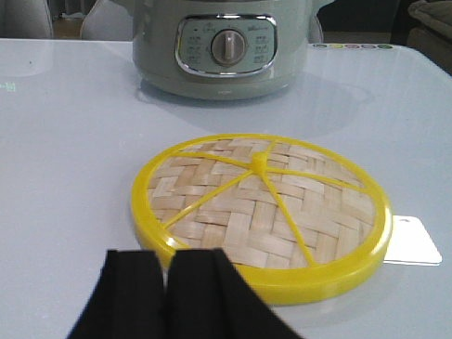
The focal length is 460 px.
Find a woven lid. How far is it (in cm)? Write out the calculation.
Location: (296, 215)
Endpoints: (142, 170), (382, 256)
Apparent size = sqrt((382 - 142)**2 + (256 - 170)**2) = 255 px
Real size ~ 21.1 cm
Depth = focal length * real size / apparent size = 460 * 21.1 / 255 = 38.1 cm
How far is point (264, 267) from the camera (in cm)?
31.8
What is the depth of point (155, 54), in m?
0.588
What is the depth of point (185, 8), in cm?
53.6
